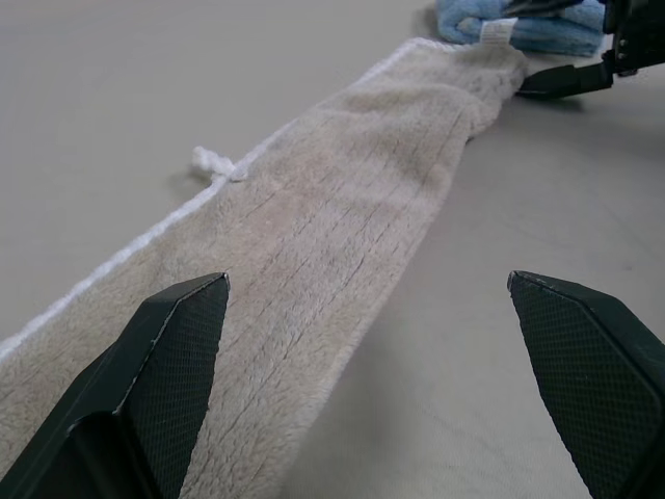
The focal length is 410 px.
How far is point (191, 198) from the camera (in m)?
0.208
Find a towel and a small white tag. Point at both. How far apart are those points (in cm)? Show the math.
Towel: pixel (574, 31), depth ≈ 35.4 cm
Small white tag: pixel (495, 31), depth ≈ 35.5 cm
Offset in the image plane ≈ 6.9 cm
Depth offset = 35.5 - 35.4 = 0.1 cm
Straight-line distance = √(offset in the image plane² + depth offset²) = √(6.9² + 0.1²) = 6.9 cm
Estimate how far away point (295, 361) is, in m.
0.146
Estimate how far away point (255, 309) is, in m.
0.155
